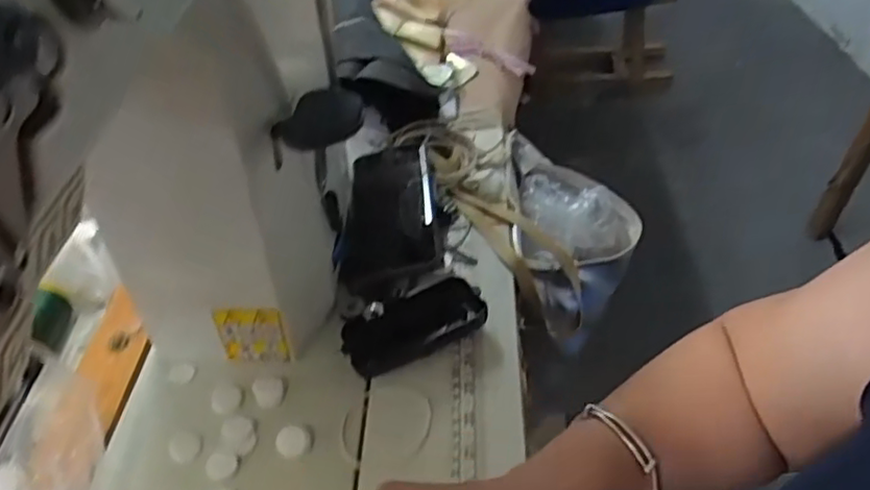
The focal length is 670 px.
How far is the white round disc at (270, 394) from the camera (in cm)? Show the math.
Endpoints: (251, 388), (285, 388)
Real size ≈ 2.5 cm
Size in pixels = 285 - 251 = 34 px
Depth = focal length * real size / size in pixels = 670 * 2.5 / 34 = 49.3 cm
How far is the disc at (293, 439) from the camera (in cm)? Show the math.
Endpoints: (274, 442), (311, 442)
Real size ≈ 2.6 cm
Size in pixels = 311 - 274 = 37 px
Depth = focal length * real size / size in pixels = 670 * 2.6 / 37 = 47.1 cm
